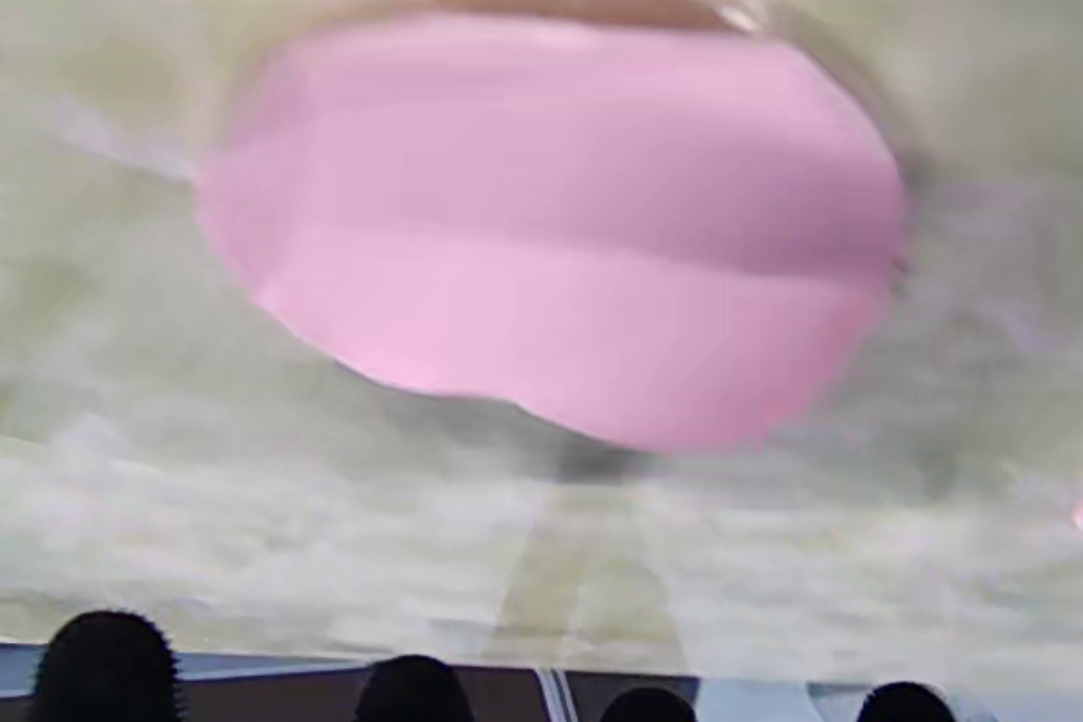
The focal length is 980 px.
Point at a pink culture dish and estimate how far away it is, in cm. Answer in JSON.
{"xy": [560, 213], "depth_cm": 12.7}
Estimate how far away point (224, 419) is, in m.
0.201
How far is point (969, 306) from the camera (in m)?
0.155
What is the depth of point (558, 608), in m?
0.338
